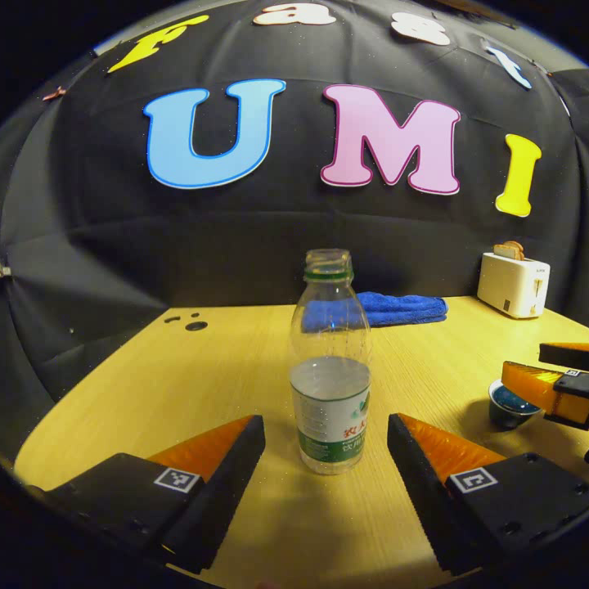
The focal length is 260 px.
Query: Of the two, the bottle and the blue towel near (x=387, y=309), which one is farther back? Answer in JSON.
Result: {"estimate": "blue towel"}
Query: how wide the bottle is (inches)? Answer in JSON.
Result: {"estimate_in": 2.0}
